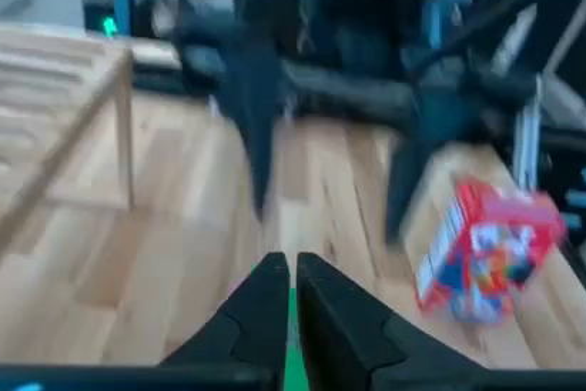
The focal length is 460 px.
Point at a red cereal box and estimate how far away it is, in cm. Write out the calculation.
Location: (502, 226)
Edge pixels: (439, 231), (530, 274)
Size in the image = sqrt((530 - 439)^2 + (274 - 231)^2) = 101 px
Physical size: about 7.8 cm
Depth = focal length * physical size / size in the image = 460 * 7.8 / 101 = 35.5 cm
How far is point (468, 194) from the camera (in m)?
0.362
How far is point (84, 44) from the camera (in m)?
0.367
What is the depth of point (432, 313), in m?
0.419
